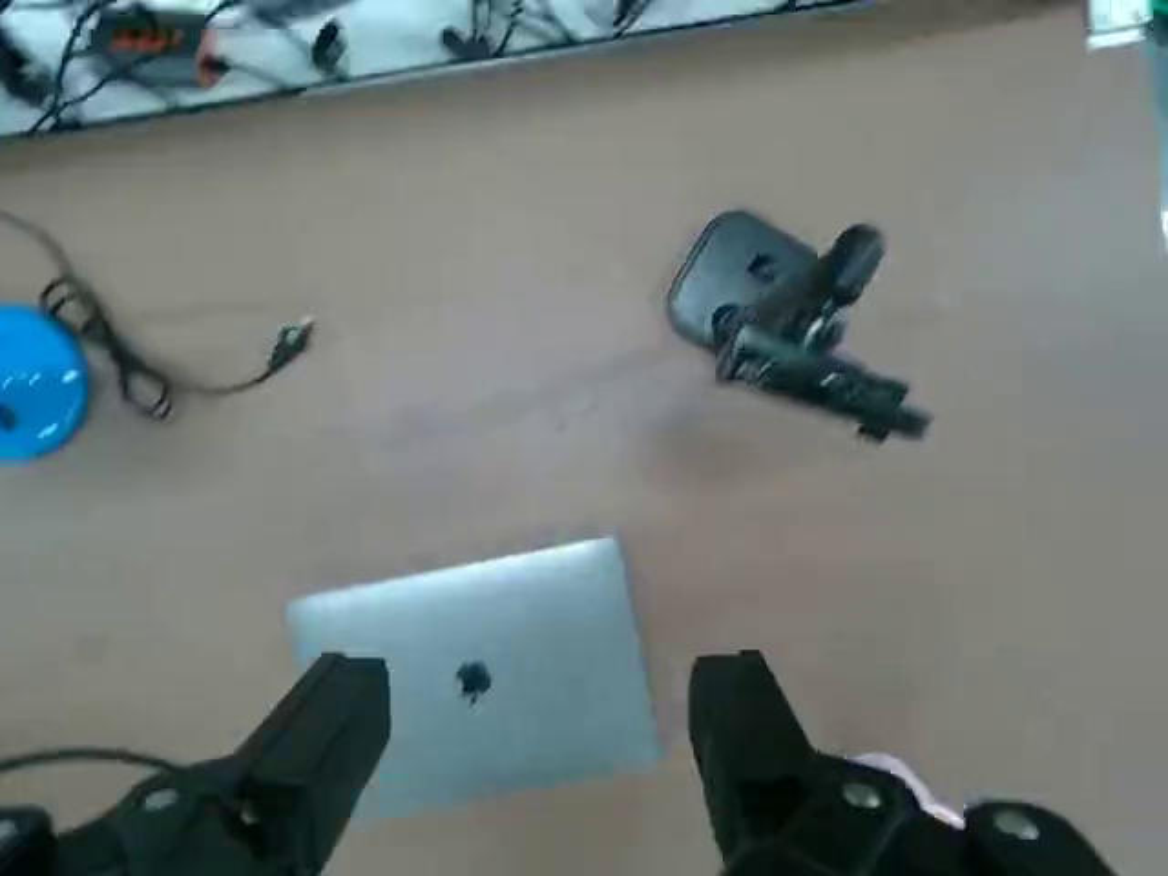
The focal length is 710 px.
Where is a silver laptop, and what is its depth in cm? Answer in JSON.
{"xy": [513, 652], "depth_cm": 63.3}
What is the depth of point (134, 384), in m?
0.630
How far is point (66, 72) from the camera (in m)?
0.619
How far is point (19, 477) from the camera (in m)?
0.630
